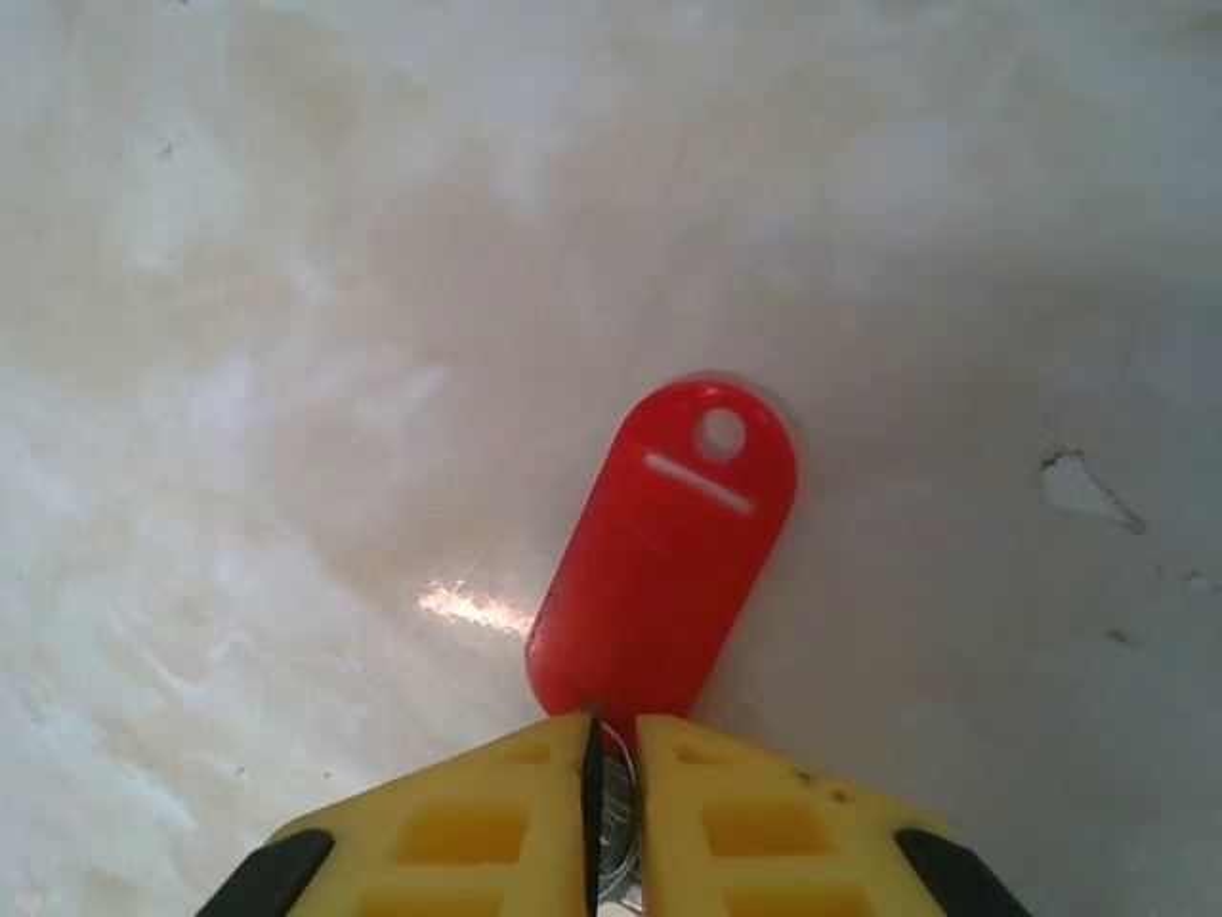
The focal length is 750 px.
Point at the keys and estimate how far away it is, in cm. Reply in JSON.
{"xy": [665, 554], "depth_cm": 9.0}
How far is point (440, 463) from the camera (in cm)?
9.9
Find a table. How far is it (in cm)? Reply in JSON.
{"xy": [287, 287], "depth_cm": 10.2}
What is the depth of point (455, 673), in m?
0.103
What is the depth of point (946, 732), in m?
0.085
